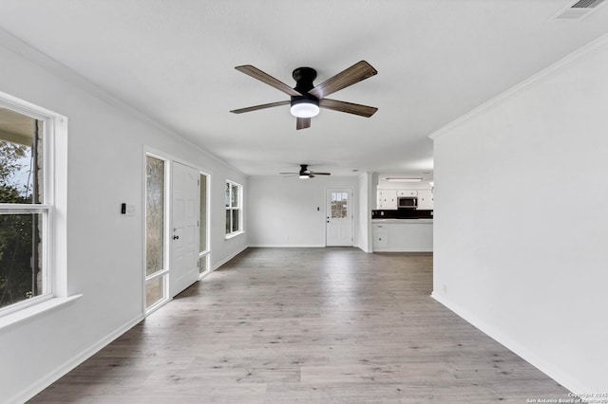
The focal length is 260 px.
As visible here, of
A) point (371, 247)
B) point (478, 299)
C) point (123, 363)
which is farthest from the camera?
point (371, 247)

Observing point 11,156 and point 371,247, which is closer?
point 11,156

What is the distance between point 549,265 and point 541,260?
68 mm

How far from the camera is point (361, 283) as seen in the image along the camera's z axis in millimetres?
4523

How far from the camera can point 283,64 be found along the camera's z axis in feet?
6.29

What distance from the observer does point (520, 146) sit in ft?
7.63

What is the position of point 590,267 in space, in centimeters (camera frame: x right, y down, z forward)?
(192, 44, 176)

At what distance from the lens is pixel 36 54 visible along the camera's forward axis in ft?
5.76

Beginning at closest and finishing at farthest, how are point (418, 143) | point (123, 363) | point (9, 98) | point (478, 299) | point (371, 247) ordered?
point (9, 98), point (123, 363), point (478, 299), point (418, 143), point (371, 247)

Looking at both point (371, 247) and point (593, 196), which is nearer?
point (593, 196)

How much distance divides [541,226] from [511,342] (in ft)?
3.70

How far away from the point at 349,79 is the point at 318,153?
3341mm

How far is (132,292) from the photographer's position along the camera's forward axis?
289 cm

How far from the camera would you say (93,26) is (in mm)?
1518

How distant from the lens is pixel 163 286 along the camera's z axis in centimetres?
372

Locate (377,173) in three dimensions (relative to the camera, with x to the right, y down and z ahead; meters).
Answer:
(2.15, -0.85, 7.66)

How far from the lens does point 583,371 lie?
1789mm

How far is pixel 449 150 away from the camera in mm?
3424

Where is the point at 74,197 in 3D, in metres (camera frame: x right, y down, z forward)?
(-1.87, -0.03, 2.14)

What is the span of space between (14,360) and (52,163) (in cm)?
137

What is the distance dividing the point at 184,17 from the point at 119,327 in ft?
9.40

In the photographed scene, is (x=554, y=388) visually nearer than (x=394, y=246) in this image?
Yes

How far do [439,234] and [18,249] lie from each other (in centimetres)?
432
